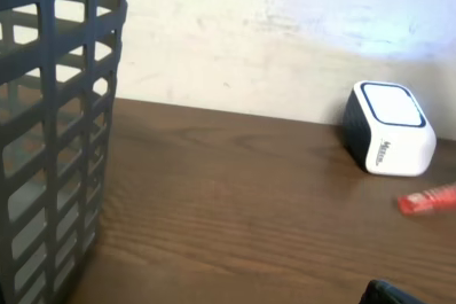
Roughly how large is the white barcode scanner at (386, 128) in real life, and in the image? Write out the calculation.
Real size ≈ 11.5 cm
Edges: (342, 126), (433, 131)
Size in pixels = √((433 − 342)² + (131 − 126)²) = 91 px
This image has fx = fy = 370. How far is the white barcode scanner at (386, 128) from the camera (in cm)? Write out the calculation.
Depth = focal length × real size / size in pixels = 370 × 11.5 / 91 = 46.8 cm
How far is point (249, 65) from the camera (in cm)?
57.7
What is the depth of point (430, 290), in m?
0.331
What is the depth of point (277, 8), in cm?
53.0
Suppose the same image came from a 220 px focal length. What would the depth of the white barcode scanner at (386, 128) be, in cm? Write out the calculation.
Depth = focal length × real size / size in pixels = 220 × 11.5 / 91 = 27.8 cm
